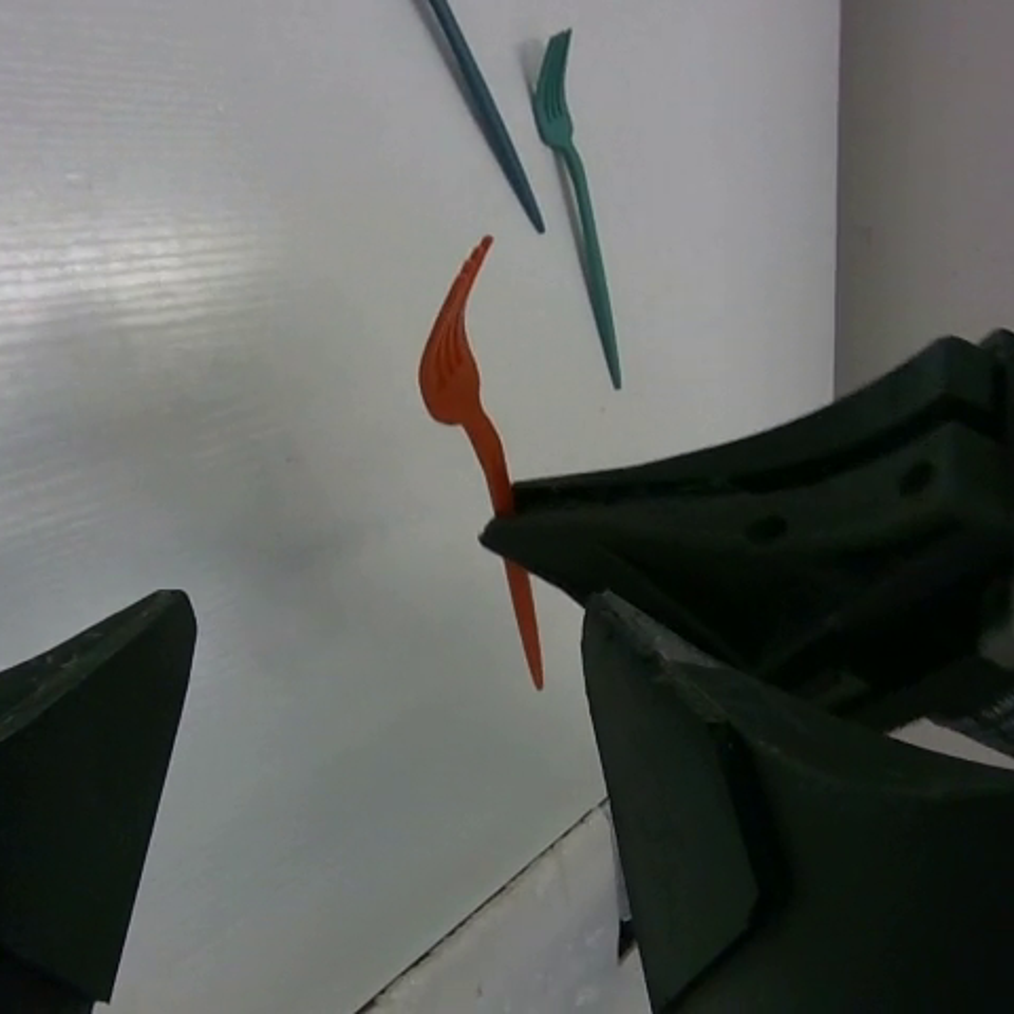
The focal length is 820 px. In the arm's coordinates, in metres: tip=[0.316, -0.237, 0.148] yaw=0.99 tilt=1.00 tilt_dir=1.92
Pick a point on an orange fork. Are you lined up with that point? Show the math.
Orange fork: pixel (448, 374)
Spot straight below the gripper: (70, 516)
Error right in the image ≈ 0.044 m
Error up in the image ≈ 0.043 m
Image right, in the arm's axes = (cos(yaw), sin(yaw)) = (cos(0.99), sin(0.99)) = (0.549, 0.836)
Image up, in the arm's axes = (-sin(yaw), cos(yaw)) = (-0.836, 0.549)
Move = error right × image right + error up × image up = 0.044 × (0.549, 0.836) + 0.043 × (-0.836, 0.549) = (-0.012, 0.060) m
Target = tip + move = (0.316, -0.237) + (-0.012, 0.060) = (0.304, -0.177) m
Distance to move = √((-0.012)² + 0.060²) = 0.061 m
Lined up (within 0.02 m)? 0.061 ≥ 0.02, so no
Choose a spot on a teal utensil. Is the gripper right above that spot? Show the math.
Teal utensil: pixel (548, 100)
Spot straight below the gripper: (70, 516)
Error right in the image ≈ 0.224 m
Error up in the image ≈ 0.173 m
Image right, in the arm's axes = (cos(yaw), sin(yaw)) = (cos(0.99), sin(0.99)) = (0.549, 0.836)
Image up, in the arm's axes = (-sin(yaw), cos(yaw)) = (-0.836, 0.549)
Move = error right × image right + error up × image up = 0.224 × (0.549, 0.836) + 0.173 × (-0.836, 0.549) = (-0.022, 0.282) m
Target = tip + move = (0.316, -0.237) + (-0.022, 0.282) = (0.294, 0.045) m
Distance to move = √((-0.022)² + 0.282²) = 0.283 m
Lined up (within 0.02 m)? 0.283 ≥ 0.02, so no
